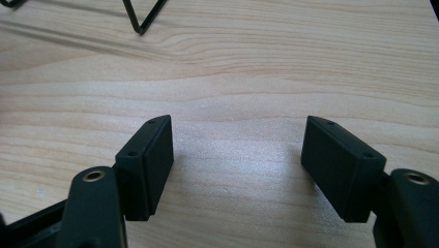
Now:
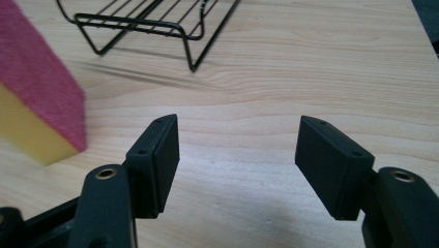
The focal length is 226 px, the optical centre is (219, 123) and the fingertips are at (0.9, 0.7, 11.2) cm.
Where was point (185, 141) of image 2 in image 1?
[125, 129]
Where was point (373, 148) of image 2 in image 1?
[365, 137]
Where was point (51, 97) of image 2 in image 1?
out of view
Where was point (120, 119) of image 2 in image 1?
[35, 100]
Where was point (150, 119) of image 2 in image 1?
[78, 99]
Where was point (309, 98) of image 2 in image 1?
[288, 72]
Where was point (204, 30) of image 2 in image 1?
out of view
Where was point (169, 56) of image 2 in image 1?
[110, 12]
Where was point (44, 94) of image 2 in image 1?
out of view
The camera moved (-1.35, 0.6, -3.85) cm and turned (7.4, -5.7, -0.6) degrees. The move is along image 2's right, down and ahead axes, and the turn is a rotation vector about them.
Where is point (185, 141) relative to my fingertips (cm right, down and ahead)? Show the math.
Same point in image 1: (125, 129)
Lens distortion: small
Corrected for the turn = (125, 129) rotated by (-7.4, 5.7, 0.6) degrees = (149, 157)
Disparity in x = 149 − 185 = -36 px
Pixels from centre = 149 − 219 = -70 px
Depth = (focal length × move right − pixels from centre × move ahead) / disparity = (226 × (-1.35) − (-70) × (-3.85)) / (-36) = (-305.1 − 269.5) / (-36) = -574.6 / (-36) = 16.0 cm
Right of the camera = (x − centre x) × depth / focal length = (185 − 219) × 16.0 / 226 = -2.4 cm
Down from the camera = (y − centre y) × depth / focal length = (141 − 123) × 16.0 / 226 = 1.3 cm
Offset = (right, down, depth) − fingertips = (-2.4, 1.3, 16.0) − (0.9, 0.7, 11.2) = (-3.3, 0.6, 4.8) cm
Would closing now pinch that exact spot? no
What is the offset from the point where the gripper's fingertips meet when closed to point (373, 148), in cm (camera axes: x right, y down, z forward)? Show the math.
Same point in image 1: (365, 137)
Lens distortion: small
Corrected for the turn = (365, 137) rotated by (-7.4, 5.7, 0.6) degrees = (402, 171)
Disparity in x = 402 − 373 = 29 px
Pixels from centre = 402 − 219 = 183 px
Depth = (focal length × move right − pixels from centre × move ahead) / disparity = (226 × (-1.35) − 183 × (-3.85)) / 29 = (-305.1 − (-704.55)) / 29 = 399.45 / 29 = 13.8 cm
Right of the camera = (x − centre x) × depth / focal length = (373 − 219) × 13.8 / 226 = 9.4 cm
Down from the camera = (y − centre y) × depth / focal length = (148 − 123) × 13.8 / 226 = 1.5 cm
Offset = (right, down, depth) − fingertips = (9.4, 1.5, 13.8) − (0.9, 0.7, 11.2) = (8.5, 0.8, 2.6) cm
Would closing now pinch that exact spot? no
